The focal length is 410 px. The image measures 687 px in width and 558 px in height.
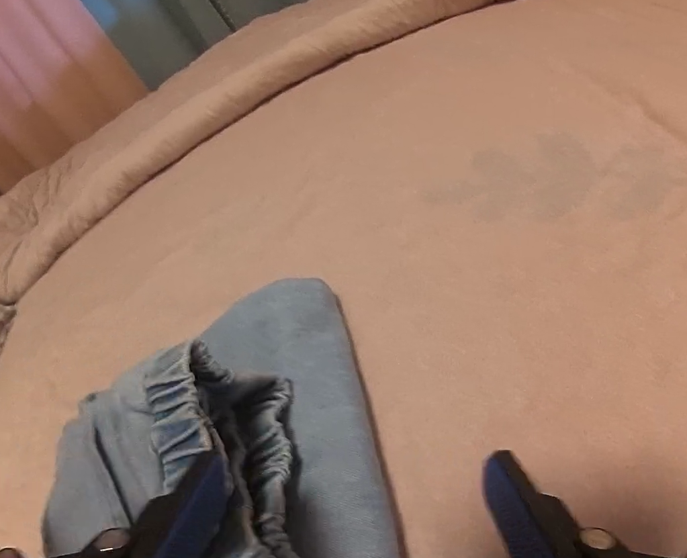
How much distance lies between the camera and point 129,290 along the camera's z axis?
0.39m

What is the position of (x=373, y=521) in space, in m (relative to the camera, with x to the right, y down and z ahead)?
(0.010, 0.085, 0.127)

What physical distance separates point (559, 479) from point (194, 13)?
144.7 cm

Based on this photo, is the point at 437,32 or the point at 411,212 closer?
the point at 411,212

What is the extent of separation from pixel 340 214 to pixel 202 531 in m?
0.23

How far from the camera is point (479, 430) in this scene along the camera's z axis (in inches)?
5.40

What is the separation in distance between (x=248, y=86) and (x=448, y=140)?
16.53 inches

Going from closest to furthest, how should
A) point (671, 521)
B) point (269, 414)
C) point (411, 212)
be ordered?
1. point (671, 521)
2. point (269, 414)
3. point (411, 212)

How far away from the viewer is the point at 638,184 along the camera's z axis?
7.09 inches

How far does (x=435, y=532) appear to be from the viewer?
119 millimetres

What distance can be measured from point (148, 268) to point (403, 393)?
33.4 cm

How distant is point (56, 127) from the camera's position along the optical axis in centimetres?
118.2

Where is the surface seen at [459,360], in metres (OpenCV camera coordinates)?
(0.048, 0.033, 0.161)

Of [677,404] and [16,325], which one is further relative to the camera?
[16,325]

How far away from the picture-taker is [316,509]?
0.444 feet

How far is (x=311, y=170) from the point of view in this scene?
0.36 m

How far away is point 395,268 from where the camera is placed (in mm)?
218

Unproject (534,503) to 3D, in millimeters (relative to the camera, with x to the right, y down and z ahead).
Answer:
(42, 47, 72)

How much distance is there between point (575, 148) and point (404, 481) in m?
0.22

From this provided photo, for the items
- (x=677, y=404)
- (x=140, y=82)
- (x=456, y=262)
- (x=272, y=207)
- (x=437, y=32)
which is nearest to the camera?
(x=677, y=404)

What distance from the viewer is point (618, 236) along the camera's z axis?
16.5cm

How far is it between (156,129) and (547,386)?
706 mm

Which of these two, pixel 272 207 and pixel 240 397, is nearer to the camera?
pixel 240 397
